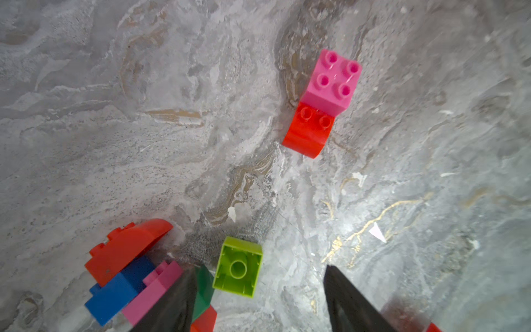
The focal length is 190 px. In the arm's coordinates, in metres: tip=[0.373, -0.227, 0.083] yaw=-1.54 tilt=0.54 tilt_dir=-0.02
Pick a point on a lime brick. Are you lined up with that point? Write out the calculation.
Lime brick: pixel (237, 266)
Going straight down, the gripper lands at: (258, 237)
Offset right in the image ≈ -0.018 m
Offset up in the image ≈ -0.017 m
Image right, in the arm's axes = (cos(yaw), sin(yaw)) = (cos(-1.54), sin(-1.54)) = (0.031, -1.000)
Image up, in the arm's axes = (-sin(yaw), cos(yaw)) = (1.000, 0.031)
Move = offset right · image right + offset up · image up = -0.018 · (0.031, -1.000) + (-0.017) · (1.000, 0.031) = (-0.018, 0.017) m
New position = tip + move = (0.373, -0.227) + (-0.018, 0.017) = (0.355, -0.210) m
Distance to move = √((-0.018)² + 0.017²) = 0.025 m
Lined up (within 0.02 m)? 0.025 ≥ 0.02, so no
